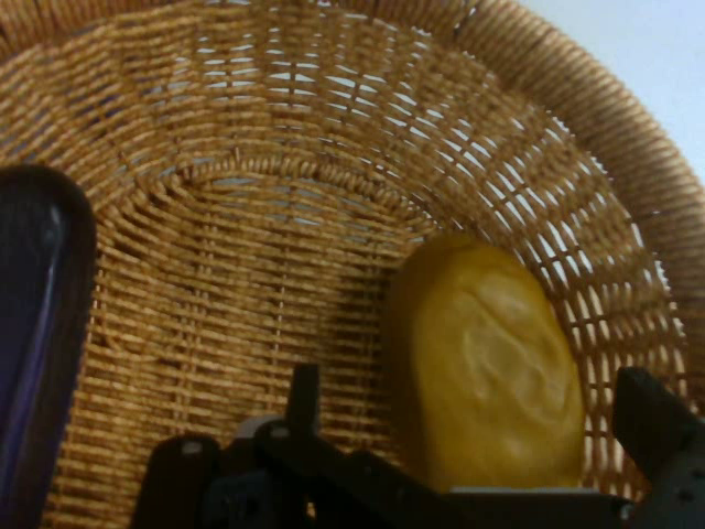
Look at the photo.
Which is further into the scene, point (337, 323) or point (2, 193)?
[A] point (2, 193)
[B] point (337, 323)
B
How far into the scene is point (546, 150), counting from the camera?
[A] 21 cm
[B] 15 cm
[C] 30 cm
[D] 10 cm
A
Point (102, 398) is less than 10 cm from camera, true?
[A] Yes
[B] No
B
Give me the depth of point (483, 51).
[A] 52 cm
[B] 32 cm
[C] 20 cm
C
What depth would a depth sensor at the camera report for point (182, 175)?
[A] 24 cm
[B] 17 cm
A
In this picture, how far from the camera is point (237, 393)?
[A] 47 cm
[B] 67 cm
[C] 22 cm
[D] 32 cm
C
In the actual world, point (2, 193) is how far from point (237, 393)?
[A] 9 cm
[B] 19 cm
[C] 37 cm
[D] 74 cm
A
